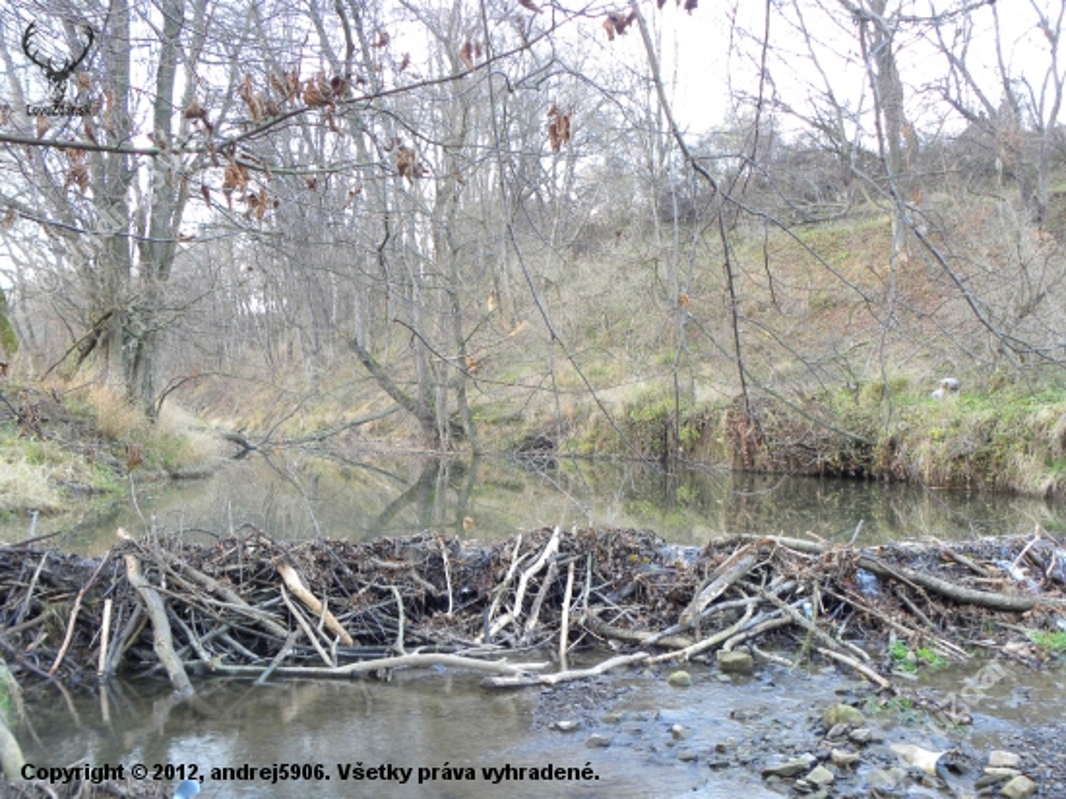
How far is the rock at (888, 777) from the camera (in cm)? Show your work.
Endpoints: (865, 781), (906, 777)
True size: about 17.7 cm
Apparent size = sqrt((906 - 865)^2 + (781 - 777)^2) = 41 px
Focal length: about 900 px
Depth = focal length * true size / apparent size = 900 * 17.7 / 41 = 388.5 cm
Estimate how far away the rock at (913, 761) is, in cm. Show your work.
Endpoints: (890, 746), (940, 760)
True size: about 23.6 cm
Apparent size = sqrt((940 - 890)^2 + (760 - 746)^2) = 52 px
Depth = focal length * true size / apparent size = 900 * 23.6 / 52 = 408.5 cm
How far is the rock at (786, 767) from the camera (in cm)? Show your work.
Endpoints: (763, 778), (818, 759)
True size: about 26.1 cm
Apparent size = sqrt((818 - 763)^2 + (778 - 759)^2) = 58 px
Depth = focal length * true size / apparent size = 900 * 26.1 / 58 = 405.0 cm
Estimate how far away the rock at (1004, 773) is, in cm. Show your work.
Endpoints: (983, 770), (1020, 774)
True size: about 16.2 cm
Apparent size = sqrt((1020 - 983)^2 + (774 - 770)^2) = 37 px
Depth = focal length * true size / apparent size = 900 * 16.2 / 37 = 394.1 cm
